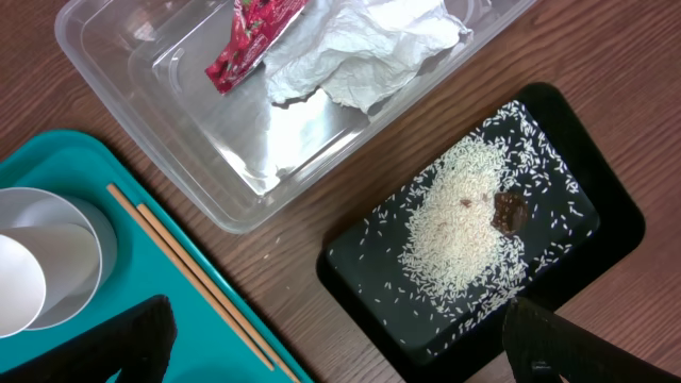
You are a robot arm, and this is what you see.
The black tray at (613, 217), left of the hand or right of it? right
How far should the fingers shift up or down, in the wrist frame, to be in line with the red wrapper? (Unit: cm) up 4.6
How far away does the red wrapper sit from the point where this was shot? (Unit: cm) 29.6
Camera-to-teal tray at (65, 164) range? (Unit: cm) 31.9
